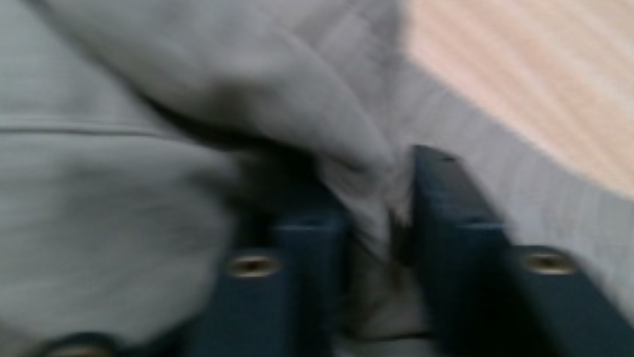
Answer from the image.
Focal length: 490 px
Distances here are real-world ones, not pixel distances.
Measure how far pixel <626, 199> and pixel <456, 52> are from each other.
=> 72mm
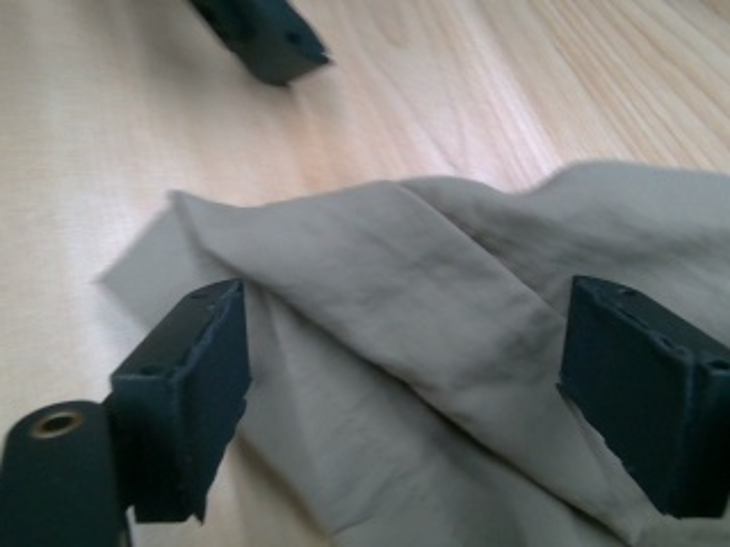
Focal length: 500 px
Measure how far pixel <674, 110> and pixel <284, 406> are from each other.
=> 145mm
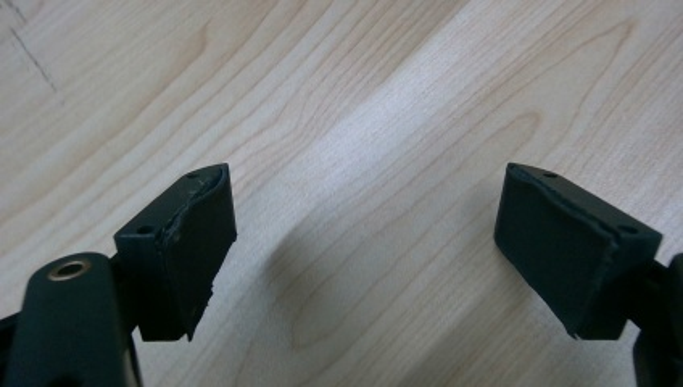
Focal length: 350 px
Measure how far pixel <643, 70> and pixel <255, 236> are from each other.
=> 138mm
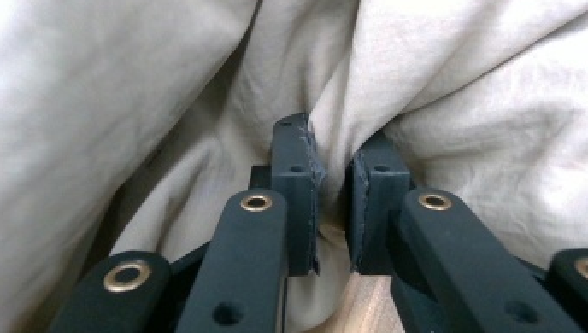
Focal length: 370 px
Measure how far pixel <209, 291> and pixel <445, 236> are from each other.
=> 39mm
